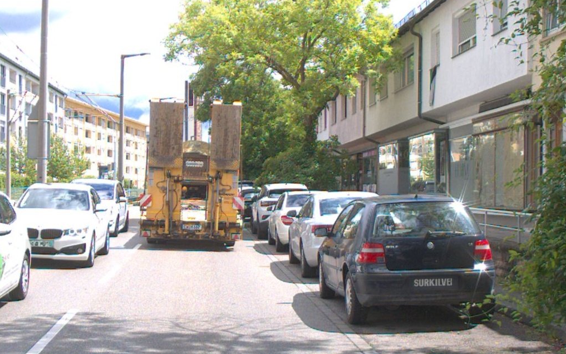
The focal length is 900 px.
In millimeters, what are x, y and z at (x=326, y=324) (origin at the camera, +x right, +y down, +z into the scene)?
(510, 1658, 10683)

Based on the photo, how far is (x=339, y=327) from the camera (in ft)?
34.4

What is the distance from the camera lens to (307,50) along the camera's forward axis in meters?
30.9

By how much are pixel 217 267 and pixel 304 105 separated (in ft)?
57.9

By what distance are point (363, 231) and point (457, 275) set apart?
1.16 m

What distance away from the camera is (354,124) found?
44.4m

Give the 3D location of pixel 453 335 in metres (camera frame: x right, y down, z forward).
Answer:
(1.82, 1.62, 9.81)

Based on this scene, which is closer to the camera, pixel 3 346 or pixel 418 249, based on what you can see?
pixel 3 346

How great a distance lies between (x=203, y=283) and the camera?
580 inches

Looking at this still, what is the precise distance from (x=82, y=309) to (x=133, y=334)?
6.05 feet

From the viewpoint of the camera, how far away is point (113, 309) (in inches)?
442

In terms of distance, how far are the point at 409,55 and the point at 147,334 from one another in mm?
25710

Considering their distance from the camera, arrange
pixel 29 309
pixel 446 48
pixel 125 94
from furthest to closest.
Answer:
1. pixel 125 94
2. pixel 446 48
3. pixel 29 309

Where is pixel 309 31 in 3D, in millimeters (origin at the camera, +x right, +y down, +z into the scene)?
(823, -4484, 29279)

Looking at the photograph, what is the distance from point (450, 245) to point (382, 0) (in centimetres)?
2304

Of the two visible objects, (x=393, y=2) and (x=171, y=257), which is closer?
(x=171, y=257)

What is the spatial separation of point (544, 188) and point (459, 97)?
2089cm

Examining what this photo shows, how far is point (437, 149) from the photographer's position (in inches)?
1230

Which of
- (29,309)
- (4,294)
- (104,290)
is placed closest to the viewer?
(4,294)

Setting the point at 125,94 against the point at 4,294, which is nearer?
the point at 4,294

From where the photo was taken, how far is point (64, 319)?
10118 mm

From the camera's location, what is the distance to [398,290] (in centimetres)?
1021

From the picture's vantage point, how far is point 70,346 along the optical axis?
8.52 m
